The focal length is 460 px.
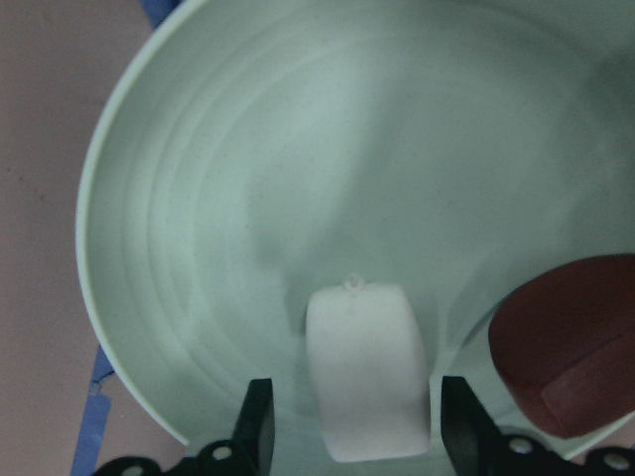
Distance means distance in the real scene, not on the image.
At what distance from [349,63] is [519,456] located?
110 millimetres

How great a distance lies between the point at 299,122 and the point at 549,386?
0.107 meters

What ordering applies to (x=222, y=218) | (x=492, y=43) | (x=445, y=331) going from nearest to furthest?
(x=492, y=43), (x=222, y=218), (x=445, y=331)

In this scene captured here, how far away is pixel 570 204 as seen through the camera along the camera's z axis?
6.01 inches

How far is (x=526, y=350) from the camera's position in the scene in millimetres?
143

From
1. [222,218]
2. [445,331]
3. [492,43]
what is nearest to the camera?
[492,43]

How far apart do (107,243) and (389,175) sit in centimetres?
8.8

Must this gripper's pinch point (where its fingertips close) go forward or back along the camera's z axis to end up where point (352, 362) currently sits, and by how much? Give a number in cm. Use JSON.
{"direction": "back", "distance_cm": 2.0}

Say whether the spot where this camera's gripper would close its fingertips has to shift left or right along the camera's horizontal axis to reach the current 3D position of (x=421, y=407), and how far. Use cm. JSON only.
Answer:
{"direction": "right", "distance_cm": 1.9}

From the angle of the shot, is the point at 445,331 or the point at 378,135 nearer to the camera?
the point at 378,135

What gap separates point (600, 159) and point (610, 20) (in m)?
0.044

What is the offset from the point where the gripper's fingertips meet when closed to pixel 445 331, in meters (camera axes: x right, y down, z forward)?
(0.035, -0.023, 0.014)

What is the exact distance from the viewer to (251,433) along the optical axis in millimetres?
121

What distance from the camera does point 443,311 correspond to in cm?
17.1

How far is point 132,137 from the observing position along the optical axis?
123mm

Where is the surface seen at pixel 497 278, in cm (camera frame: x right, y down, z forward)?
(6.4, 1.4, 16.5)

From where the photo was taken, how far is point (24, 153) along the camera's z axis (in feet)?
0.475

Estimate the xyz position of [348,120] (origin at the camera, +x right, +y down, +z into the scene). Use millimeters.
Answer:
(9, -36, 139)

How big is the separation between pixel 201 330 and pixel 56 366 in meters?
0.068

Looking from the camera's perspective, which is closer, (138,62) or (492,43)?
(138,62)

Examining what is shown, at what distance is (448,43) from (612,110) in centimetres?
5.3

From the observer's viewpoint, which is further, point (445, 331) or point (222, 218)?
point (445, 331)

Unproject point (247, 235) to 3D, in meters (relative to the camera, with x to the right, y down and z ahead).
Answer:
(-0.024, -0.001, 0.155)

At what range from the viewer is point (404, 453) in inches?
5.90

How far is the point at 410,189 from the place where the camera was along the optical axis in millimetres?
150

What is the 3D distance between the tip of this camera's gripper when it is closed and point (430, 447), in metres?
0.050

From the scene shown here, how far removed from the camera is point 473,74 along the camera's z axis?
0.134m
